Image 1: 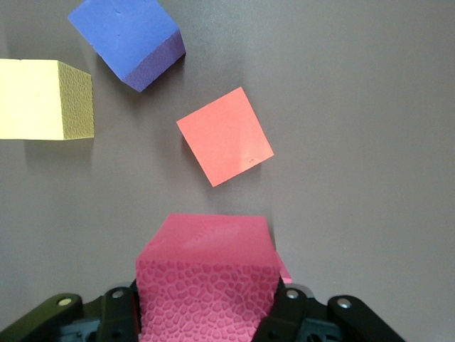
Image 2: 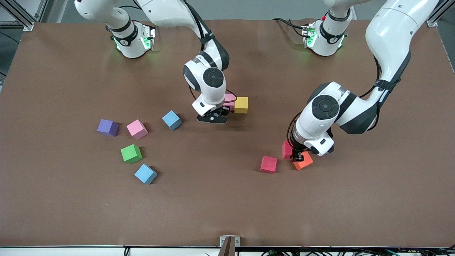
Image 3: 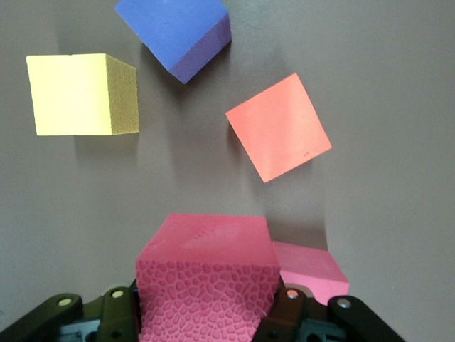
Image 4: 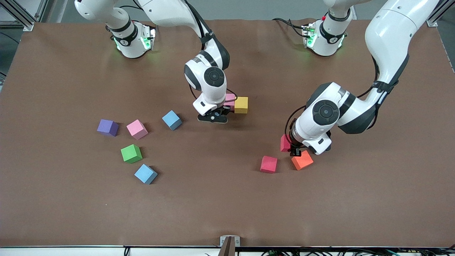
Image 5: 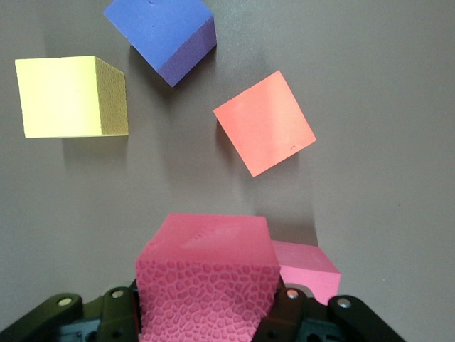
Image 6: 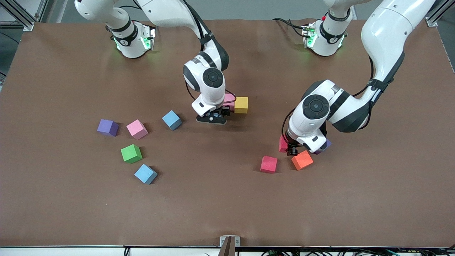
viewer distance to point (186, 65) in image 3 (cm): 22.1
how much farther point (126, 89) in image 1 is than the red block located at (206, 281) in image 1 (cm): 15.9
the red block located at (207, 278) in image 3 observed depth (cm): 11.2
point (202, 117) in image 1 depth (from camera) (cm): 22.3
